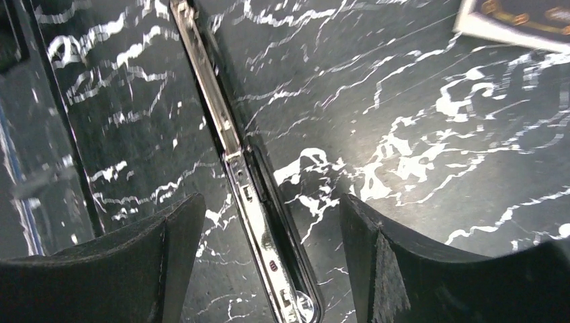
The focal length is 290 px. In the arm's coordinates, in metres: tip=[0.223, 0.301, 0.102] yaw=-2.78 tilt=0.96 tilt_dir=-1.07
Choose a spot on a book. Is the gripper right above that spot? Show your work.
Book: pixel (523, 23)
Going straight down, the gripper lands at: (296, 194)
Offset right in the picture ≈ 0.162 m
Offset up in the picture ≈ 0.117 m
Picture right, in the arm's axes = (cos(yaw), sin(yaw)) = (cos(-2.78), sin(-2.78)) = (-0.935, -0.354)
Picture up, in the arm's axes = (-sin(yaw), cos(yaw)) = (0.354, -0.935)
Move = offset right × picture right + offset up × picture up = 0.162 × (-0.935, -0.354) + 0.117 × (0.354, -0.935) = (-0.110, -0.167) m
Goal = tip + move = (0.223, 0.301) + (-0.110, -0.167) = (0.113, 0.134) m
Length of the move = √((-0.110)² + (-0.167)²) = 0.200 m
Lined up (within 0.02 m)? 0.200 ≥ 0.02, so no
